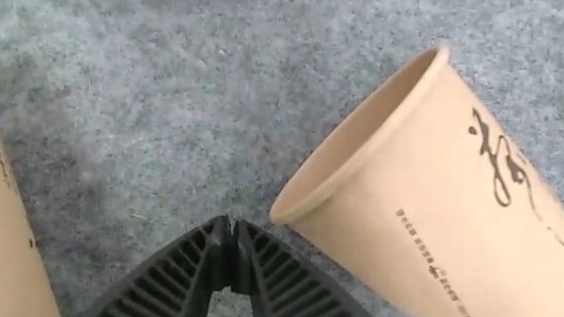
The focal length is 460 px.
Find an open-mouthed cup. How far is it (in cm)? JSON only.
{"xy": [439, 210], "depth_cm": 11.5}
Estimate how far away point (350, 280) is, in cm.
16.8
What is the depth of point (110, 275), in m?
0.154
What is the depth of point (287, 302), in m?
0.098
